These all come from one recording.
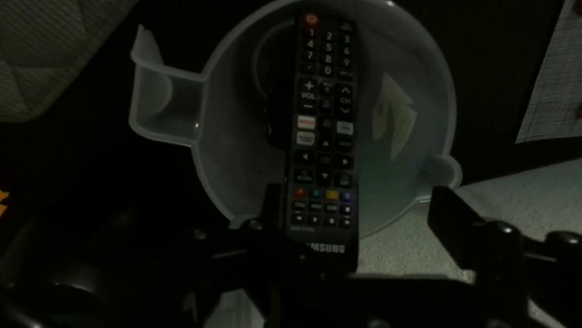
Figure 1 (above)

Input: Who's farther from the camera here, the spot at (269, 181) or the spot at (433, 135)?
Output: I think the spot at (269, 181).
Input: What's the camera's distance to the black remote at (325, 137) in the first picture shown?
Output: 19.1 centimeters or so.
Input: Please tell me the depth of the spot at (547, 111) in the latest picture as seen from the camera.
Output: The depth is 29.8 centimeters.
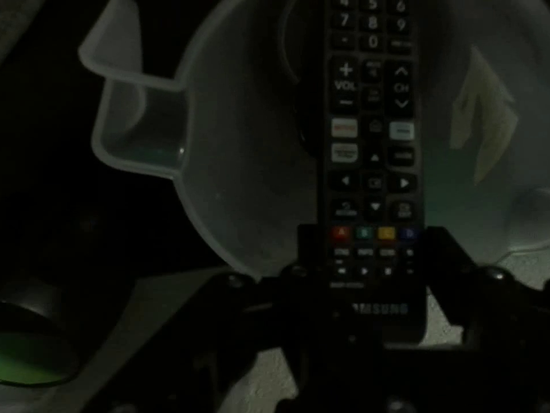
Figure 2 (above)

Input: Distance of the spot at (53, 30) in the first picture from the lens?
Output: 21.6 centimeters from the camera.
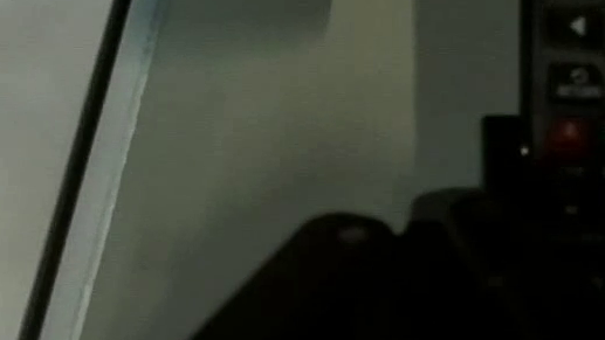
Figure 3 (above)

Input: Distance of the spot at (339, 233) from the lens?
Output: Maybe 11.9 centimeters.
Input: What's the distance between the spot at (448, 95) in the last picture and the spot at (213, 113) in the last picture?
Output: Around 24.6 centimeters, point to point.
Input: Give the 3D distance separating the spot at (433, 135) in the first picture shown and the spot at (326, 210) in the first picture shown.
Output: Estimated: 6.9 centimeters.
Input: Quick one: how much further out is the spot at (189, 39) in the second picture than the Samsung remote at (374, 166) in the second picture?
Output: Roughly 6.3 centimeters.
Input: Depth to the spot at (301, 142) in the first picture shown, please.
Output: Its depth is about 18.8 centimeters.
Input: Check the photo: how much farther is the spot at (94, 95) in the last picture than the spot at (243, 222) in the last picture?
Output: It's 25.8 centimeters farther away.
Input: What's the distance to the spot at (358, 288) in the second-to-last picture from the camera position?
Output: 15.2 centimeters or so.
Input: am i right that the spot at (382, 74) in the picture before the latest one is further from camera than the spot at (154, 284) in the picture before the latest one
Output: No
